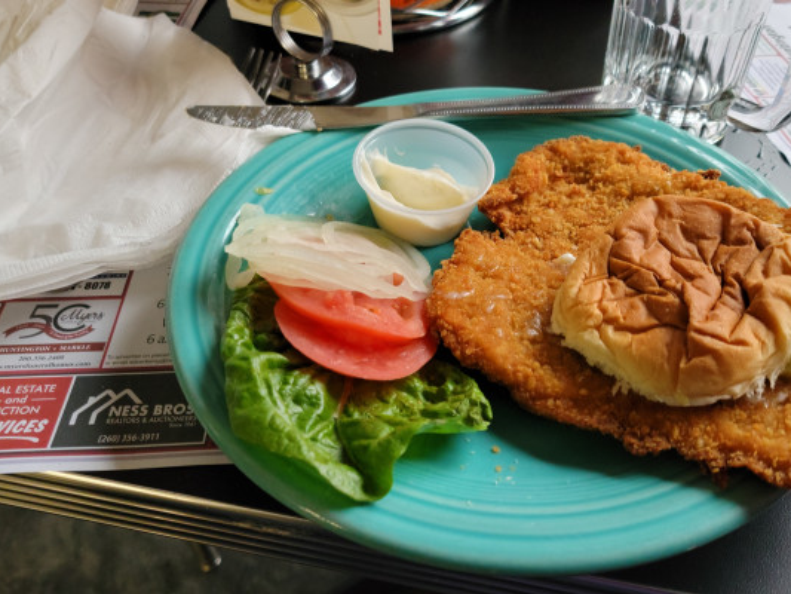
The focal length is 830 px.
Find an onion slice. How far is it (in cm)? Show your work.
Pixel: (324, 256)
Edge pixels: (226, 245), (431, 273)
Apparent size = √((431 − 226)² + (273 − 245)²) = 207 px
True size ≈ 8.9 cm
Distance from the camera = focal length × true size / apparent size = 830 × 8.9 / 207 = 35.7 cm
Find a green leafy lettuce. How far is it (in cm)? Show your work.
Pixel: (334, 404)
Edge pixels: (224, 366), (483, 428)
Apparent size = √((483 − 224)² + (428 − 366)²) = 266 px
True size ≈ 10.1 cm
Distance from the camera = focal length × true size / apparent size = 830 × 10.1 / 266 = 31.5 cm
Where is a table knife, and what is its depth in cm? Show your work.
Pixel: (405, 112)
Edge pixels: (196, 116), (641, 98)
Apparent size = √((641 − 196)² + (116 − 98)²) = 445 px
True size ≈ 23.4 cm
Distance from the camera = focal length × true size / apparent size = 830 × 23.4 / 445 = 43.6 cm
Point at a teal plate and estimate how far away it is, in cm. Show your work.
Pixel: (497, 467)
Edge pixels: (208, 199), (680, 551)
Apparent size = √((680 − 208)² + (551 − 199)²) = 589 px
True size ≈ 21.7 cm
Distance from the camera = focal length × true size / apparent size = 830 × 21.7 / 589 = 30.6 cm
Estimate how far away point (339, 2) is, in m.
0.457
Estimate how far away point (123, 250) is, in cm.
38.4
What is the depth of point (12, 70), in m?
0.404
